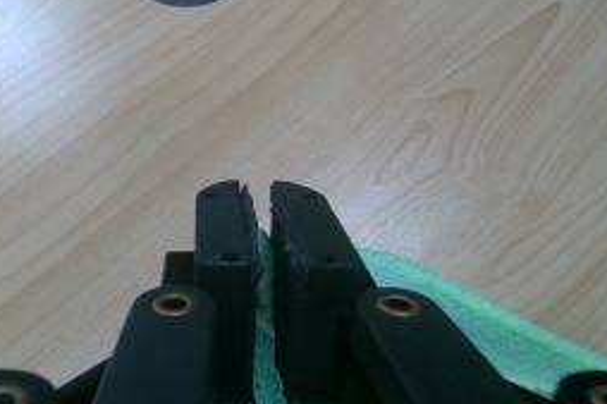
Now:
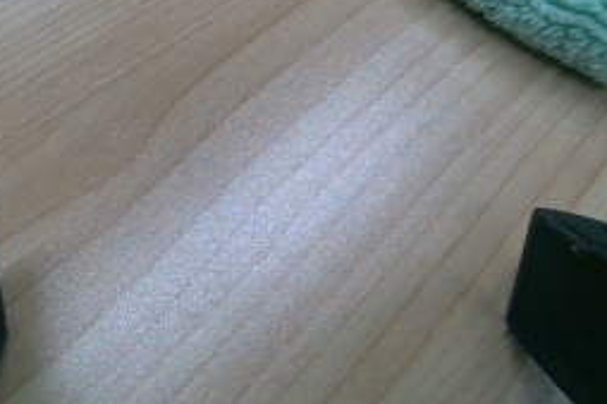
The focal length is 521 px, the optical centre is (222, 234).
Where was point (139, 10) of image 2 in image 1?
out of view
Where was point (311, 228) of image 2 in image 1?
out of view
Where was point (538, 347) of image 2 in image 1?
on the gripper
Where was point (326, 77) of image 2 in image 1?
out of view
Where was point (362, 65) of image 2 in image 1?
out of view
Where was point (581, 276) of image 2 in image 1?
on the gripper
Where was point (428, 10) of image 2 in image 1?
out of view
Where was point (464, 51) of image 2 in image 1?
out of view
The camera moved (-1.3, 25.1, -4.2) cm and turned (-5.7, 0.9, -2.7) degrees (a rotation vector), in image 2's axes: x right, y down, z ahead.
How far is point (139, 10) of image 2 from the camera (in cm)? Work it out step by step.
Match in image 1: out of view, so can't triangulate
Estimated depth: about 12.5 cm
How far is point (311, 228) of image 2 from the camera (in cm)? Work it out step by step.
Match in image 1: out of view, so can't triangulate
Estimated depth: about 10.4 cm
